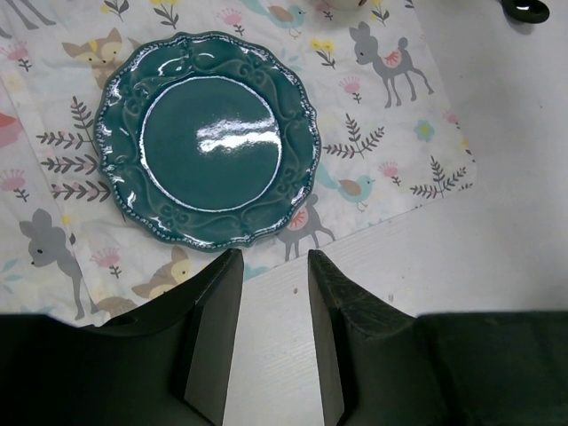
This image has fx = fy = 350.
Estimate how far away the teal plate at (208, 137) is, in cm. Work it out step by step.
Actual size ≈ 19.7 cm
Opposite edges: (101, 155), (315, 124)
Size in pixels = sqrt((315 - 101)^2 + (155 - 124)^2) = 216 px
Distance from the camera = focal length * actual size / size in pixels = 350 * 19.7 / 216 = 31.9 cm
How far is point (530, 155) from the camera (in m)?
0.436
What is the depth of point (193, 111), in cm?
32.7
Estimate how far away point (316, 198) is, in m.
0.360
